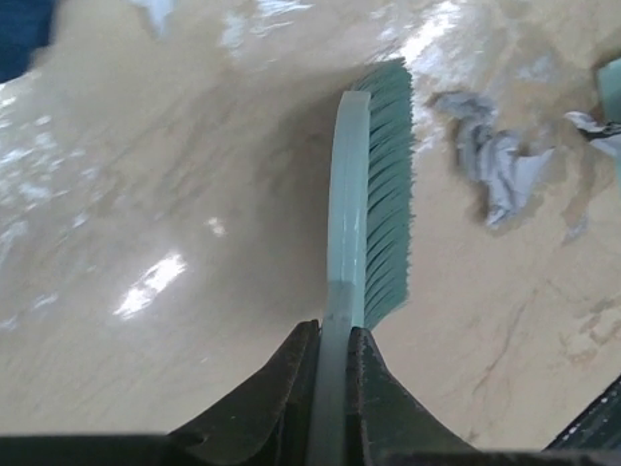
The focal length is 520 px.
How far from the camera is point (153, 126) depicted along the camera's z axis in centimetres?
21.7

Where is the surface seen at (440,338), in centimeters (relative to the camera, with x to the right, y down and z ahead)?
(7.7, 6.2, 29.9)

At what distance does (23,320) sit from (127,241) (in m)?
0.054

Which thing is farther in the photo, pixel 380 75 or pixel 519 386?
pixel 519 386

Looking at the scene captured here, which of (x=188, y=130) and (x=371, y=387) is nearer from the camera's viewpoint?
(x=371, y=387)

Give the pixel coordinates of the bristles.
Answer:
(388, 192)

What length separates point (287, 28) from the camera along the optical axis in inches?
8.56

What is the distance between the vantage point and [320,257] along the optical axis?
0.258 meters

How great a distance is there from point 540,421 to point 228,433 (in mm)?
347

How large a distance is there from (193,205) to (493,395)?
0.229 metres

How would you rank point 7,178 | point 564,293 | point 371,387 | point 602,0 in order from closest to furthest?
point 371,387
point 7,178
point 602,0
point 564,293

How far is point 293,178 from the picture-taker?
241mm

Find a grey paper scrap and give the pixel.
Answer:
(494, 160)

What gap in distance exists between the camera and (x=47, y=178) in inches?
8.37

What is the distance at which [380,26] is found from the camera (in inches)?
8.94

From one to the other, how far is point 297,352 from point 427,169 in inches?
6.59

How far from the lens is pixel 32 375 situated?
0.239 metres

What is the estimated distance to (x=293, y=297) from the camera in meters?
0.262

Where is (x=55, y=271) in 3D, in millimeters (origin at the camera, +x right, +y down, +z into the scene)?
(-105, 16, 226)
